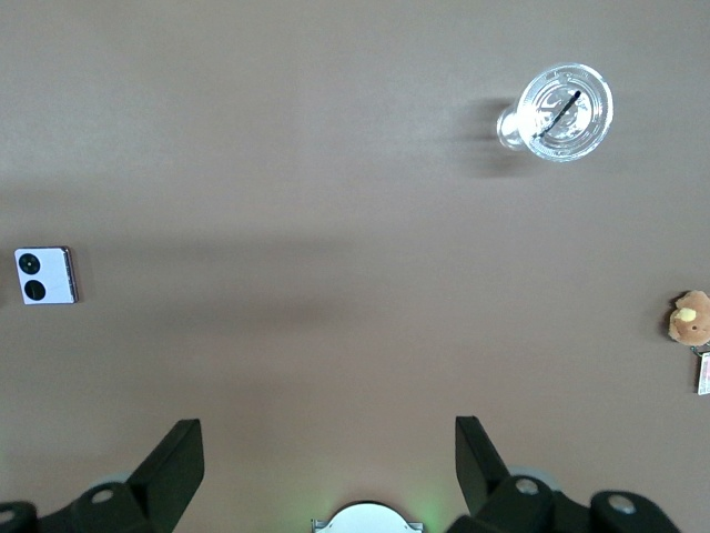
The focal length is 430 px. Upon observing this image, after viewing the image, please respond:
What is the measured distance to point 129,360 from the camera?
2.192 ft

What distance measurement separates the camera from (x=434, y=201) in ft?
1.967

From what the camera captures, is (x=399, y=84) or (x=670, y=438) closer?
(x=399, y=84)

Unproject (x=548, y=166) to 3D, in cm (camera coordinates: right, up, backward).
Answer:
(26.1, 14.0, -58.3)

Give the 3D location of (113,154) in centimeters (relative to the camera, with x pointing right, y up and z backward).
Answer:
(-34.4, 16.0, -60.0)

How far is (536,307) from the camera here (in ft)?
2.057

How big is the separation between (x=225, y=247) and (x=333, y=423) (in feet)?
1.055

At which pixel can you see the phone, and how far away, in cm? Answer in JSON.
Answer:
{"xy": [46, 277], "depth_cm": 62.4}

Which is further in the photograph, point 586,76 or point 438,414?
point 438,414

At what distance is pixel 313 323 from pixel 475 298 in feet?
0.794

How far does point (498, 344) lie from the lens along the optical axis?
0.642m

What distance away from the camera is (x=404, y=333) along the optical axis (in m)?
0.643

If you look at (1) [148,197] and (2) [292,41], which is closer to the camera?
(2) [292,41]

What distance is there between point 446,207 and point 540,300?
0.196 metres

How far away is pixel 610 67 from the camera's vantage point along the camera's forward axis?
552 millimetres

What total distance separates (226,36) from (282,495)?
0.704 m

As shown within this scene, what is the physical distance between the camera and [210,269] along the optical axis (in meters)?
0.631

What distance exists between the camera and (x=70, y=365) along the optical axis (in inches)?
26.52
